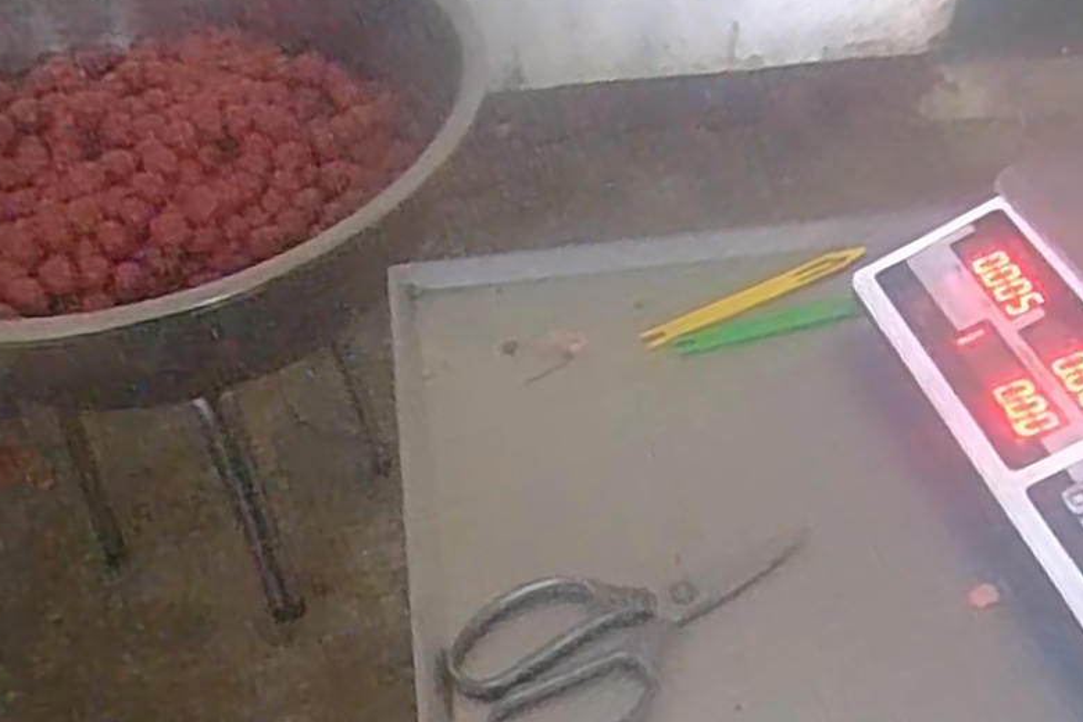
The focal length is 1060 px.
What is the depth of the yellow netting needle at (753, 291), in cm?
71.6
